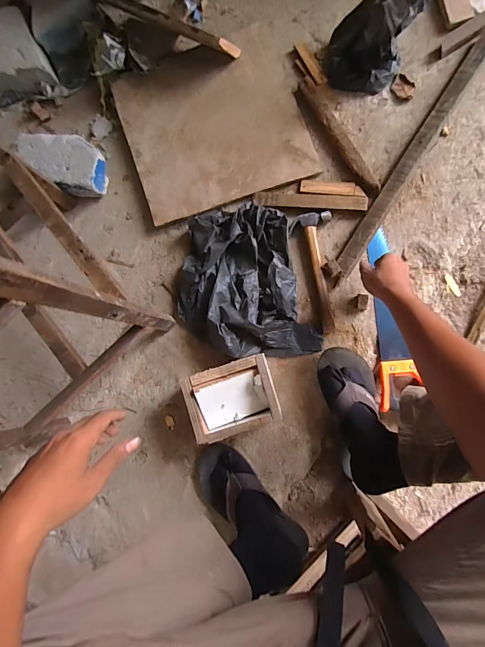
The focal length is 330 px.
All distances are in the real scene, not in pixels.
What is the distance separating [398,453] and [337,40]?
82.9 centimetres

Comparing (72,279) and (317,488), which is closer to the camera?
(317,488)

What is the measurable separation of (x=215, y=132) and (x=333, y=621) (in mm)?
845

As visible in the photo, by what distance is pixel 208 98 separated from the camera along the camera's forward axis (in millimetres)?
740

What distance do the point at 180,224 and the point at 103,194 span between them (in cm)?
19.6

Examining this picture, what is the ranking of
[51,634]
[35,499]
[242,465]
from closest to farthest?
[35,499], [51,634], [242,465]

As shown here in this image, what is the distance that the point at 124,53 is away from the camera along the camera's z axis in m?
0.707

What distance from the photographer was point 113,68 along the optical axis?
28.18 inches

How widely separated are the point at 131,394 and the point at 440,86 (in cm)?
92.4

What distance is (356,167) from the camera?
0.687 metres

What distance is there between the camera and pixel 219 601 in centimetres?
43.0

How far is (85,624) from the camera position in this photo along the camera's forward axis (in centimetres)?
35.1

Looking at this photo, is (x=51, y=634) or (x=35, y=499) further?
(x=51, y=634)

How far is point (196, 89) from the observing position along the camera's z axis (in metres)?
0.746

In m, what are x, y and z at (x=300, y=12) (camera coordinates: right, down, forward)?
(0.131, -0.699, 0.749)

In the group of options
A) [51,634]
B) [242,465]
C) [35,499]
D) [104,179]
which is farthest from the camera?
[104,179]

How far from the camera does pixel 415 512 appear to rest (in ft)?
2.228

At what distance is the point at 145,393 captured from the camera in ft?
2.363

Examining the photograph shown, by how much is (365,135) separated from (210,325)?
1.725 ft

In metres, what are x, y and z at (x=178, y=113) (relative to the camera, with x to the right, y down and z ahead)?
(-0.144, -0.469, 0.742)

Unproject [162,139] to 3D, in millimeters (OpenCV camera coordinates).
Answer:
(-177, -409, 737)

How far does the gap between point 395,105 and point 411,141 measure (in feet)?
0.316

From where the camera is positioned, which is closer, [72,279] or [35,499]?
[35,499]
